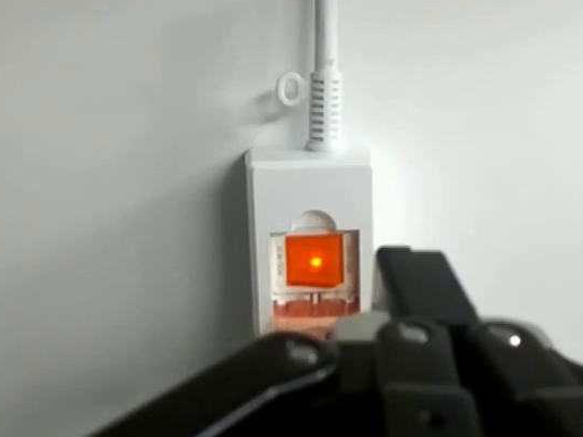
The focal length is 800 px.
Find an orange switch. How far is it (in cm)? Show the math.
Location: (312, 249)
Opposite edges: (286, 260), (343, 260)
Apparent size = 343 - 286 = 57 px
True size ≈ 2.2 cm
Distance from the camera = focal length · true size / apparent size = 800 · 2.2 / 57 = 30.9 cm
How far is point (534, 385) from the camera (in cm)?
11.0
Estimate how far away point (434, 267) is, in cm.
15.7
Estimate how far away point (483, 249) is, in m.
0.337
